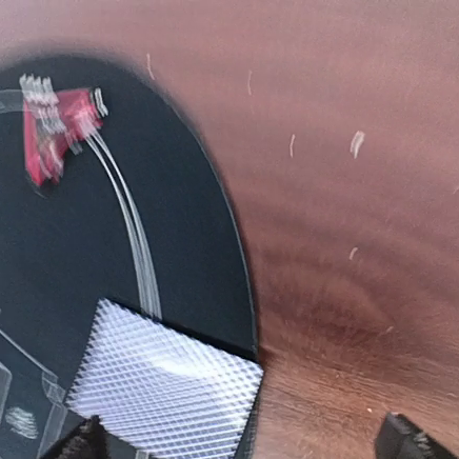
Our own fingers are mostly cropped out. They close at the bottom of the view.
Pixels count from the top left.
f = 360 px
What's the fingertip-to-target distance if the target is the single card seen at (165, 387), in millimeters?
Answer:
77 millimeters from the fingertips.
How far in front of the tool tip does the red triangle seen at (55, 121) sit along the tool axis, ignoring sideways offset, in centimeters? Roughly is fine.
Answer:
16 centimeters or so.
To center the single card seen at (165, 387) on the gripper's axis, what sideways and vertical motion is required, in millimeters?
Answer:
Aligning the claw with the single card seen at (165, 387) in the gripper's own frame takes 36 millimeters to the left and 37 millimeters down.
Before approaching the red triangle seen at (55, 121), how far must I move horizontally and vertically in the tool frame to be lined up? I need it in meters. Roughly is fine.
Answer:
Move 0.12 meters to the left and 0.08 meters up.
